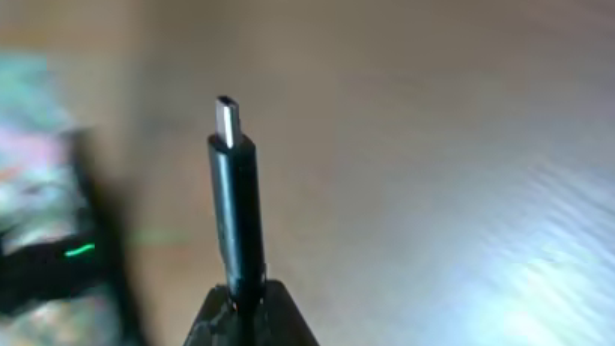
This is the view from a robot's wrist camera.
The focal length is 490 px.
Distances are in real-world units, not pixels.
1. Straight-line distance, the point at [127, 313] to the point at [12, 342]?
0.101m
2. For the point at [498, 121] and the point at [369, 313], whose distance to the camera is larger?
the point at [369, 313]
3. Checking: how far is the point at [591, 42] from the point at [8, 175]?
1.099m
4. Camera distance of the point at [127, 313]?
0.418m
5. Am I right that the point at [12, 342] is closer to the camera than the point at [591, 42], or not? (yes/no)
no
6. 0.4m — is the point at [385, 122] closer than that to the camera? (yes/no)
yes
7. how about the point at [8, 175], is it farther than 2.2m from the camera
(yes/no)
no
